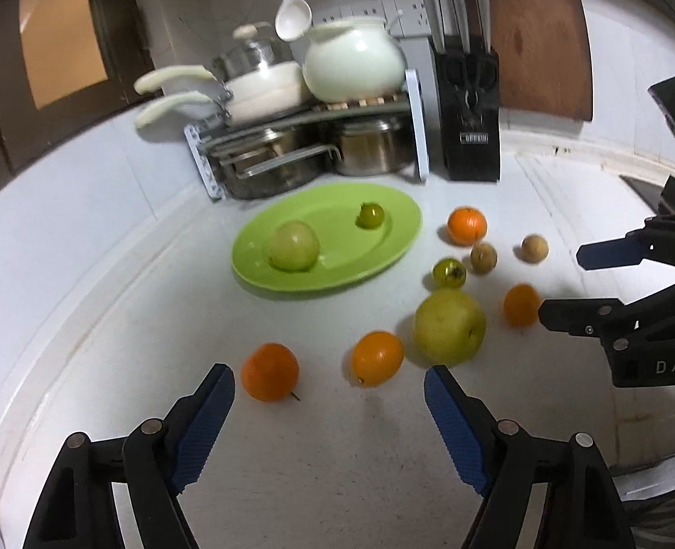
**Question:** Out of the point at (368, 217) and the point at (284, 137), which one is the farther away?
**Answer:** The point at (284, 137).

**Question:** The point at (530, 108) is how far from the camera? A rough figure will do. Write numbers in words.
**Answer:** Sixteen inches.

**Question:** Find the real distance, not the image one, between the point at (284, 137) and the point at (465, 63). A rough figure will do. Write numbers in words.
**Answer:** Eleven inches.

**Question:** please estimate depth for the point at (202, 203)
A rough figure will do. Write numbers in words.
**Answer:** Twenty inches.

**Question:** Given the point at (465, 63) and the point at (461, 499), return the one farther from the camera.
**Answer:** The point at (465, 63).

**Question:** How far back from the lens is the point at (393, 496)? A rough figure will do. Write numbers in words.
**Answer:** Five inches.

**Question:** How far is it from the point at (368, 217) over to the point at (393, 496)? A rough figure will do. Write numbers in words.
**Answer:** Eleven inches.

